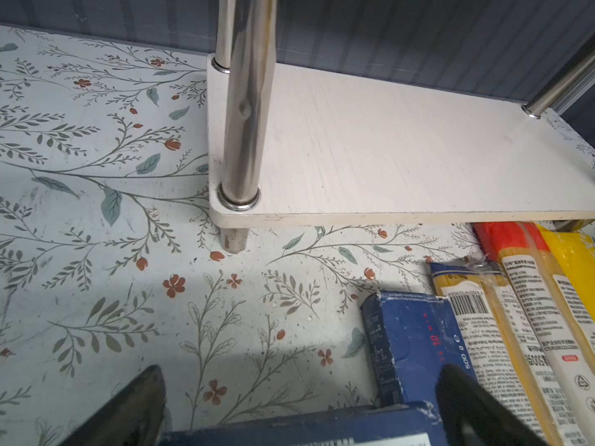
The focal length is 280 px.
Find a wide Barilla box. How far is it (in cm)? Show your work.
Position in the image: (362, 436)
Endpoints: (166, 436), (436, 436)
Apparent span = 436 − 166 = 270 px
Real span ≈ 12.7 cm
Depth = focal length × real span / apparent span = 280 × 12.7 / 270 = 13.2 cm
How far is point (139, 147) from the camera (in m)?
0.283
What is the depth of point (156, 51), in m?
0.379
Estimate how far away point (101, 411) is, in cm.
7.1
